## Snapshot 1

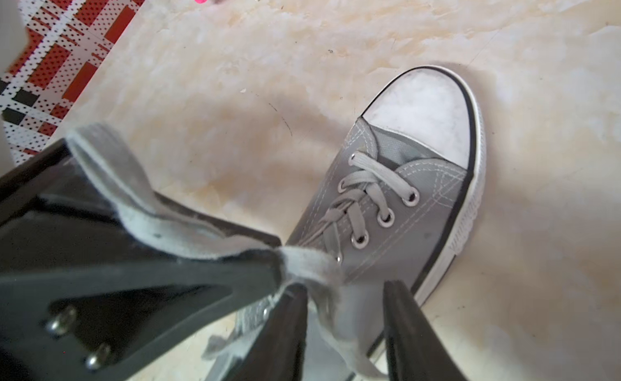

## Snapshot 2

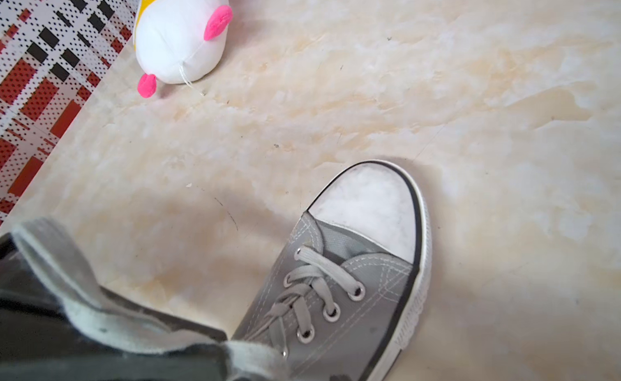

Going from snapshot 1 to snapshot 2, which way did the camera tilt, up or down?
up
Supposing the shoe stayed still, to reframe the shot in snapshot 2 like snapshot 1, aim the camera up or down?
down
